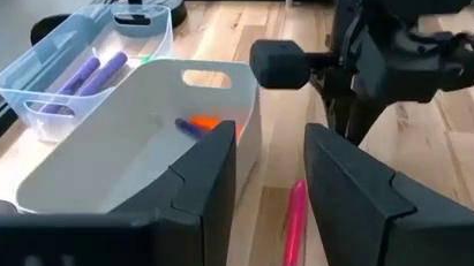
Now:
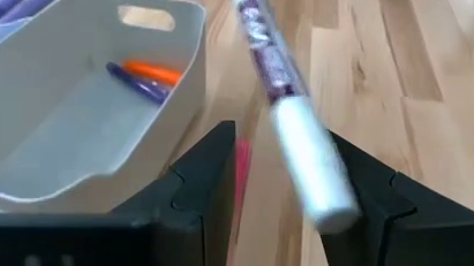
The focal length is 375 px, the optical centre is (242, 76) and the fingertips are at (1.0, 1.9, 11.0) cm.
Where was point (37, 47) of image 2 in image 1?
[119, 112]
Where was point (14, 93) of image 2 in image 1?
[104, 152]
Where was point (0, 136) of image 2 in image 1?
[96, 188]
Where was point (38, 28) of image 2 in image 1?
[119, 96]
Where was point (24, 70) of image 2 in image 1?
[111, 132]
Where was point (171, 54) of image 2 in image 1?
[230, 108]
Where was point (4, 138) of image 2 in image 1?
[98, 190]
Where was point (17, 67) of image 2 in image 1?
[106, 130]
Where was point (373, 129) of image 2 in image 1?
[419, 163]
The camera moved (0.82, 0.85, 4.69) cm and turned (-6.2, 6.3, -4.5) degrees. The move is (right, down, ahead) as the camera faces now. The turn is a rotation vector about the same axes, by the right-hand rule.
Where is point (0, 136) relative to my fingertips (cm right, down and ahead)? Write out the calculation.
Same point in image 1: (96, 188)
Lens distortion: small
Corrected for the turn = (96, 188) rotated by (6.2, -6.3, 4.5) degrees = (43, 136)
Shift in x = 43 − 0 = 43 px
Pixels from centre = 43 − 242 = -199 px
Depth = (focal length × move right − pixels from centre × move ahead) ÷ shift = (375 × 0.82 − (-199) × 4.69) ÷ 43 = (307.5 − (-933.31)) ÷ 43 = 1240.81 ÷ 43 = 28.9 cm
Right of the camera ≈ -18.9 cm
Down from the camera ≈ 4.6 cm
Offset = (right, down, depth) − fingertips = (-18.9, 4.6, 28.9) − (1.0, 1.9, 11.0) = (-19.9, 2.7, 17.9) cm
If I closed now, would that point be between the fingertips? no
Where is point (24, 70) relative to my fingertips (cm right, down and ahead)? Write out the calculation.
Same point in image 1: (111, 132)
Lens distortion: small
Corrected for the turn = (111, 132) rotated by (6.2, -6.3, 4.5) degrees = (62, 80)
Shift in x = 62 − 24 = 38 px
Pixels from centre = 62 − 242 = -180 px
Depth = (focal length × move right − pixels from centre × move ahead) ÷ shift = (375 × 0.82 − (-180) × 4.69) ÷ 38 = (307.5 − (-844.2)) ÷ 38 = 1151.7 ÷ 38 = 30.3 cm
Right of the camera ≈ -17.8 cm
Down from the camera ≈ -0.5 cm
Offset = (right, down, depth) − fingertips = (-17.8, -0.5, 30.3) − (1.0, 1.9, 11.0) = (-18.8, -2.4, 19.3) cm
If I closed now, would that point be between the fingertips? no
